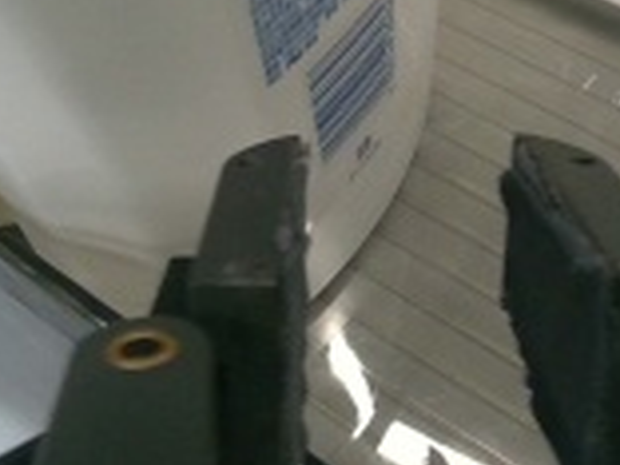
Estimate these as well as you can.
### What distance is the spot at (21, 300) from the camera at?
19.6 cm or so.

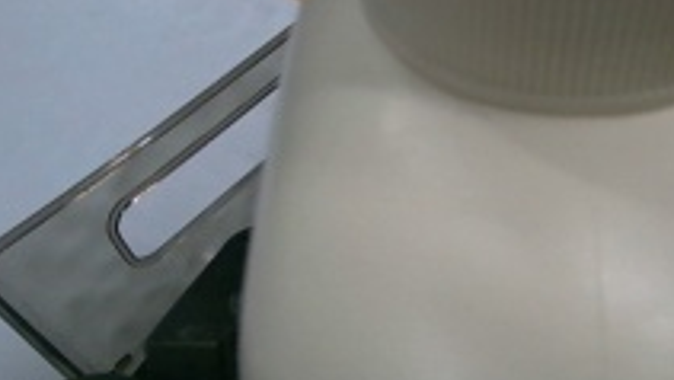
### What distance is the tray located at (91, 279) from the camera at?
22.5 cm or so.

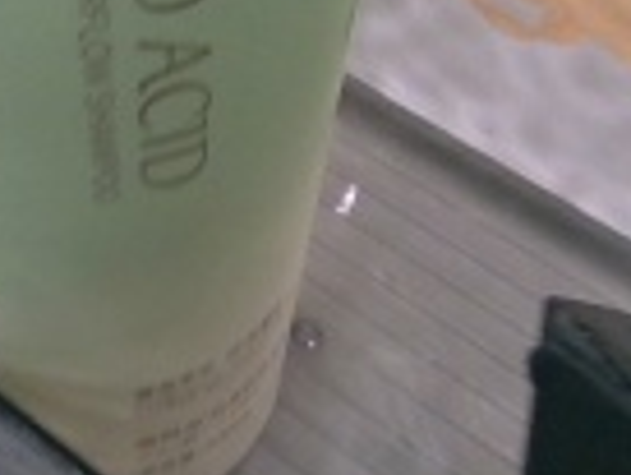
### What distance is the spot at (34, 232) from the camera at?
11.4 cm or so.

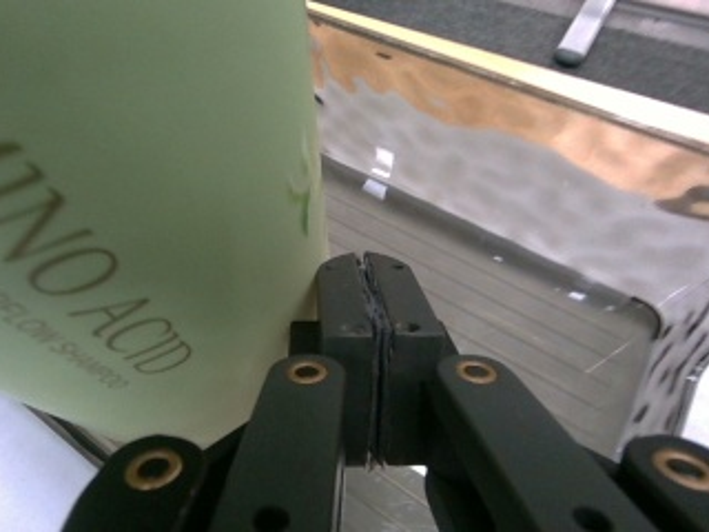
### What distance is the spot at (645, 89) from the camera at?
115.8 cm or so.

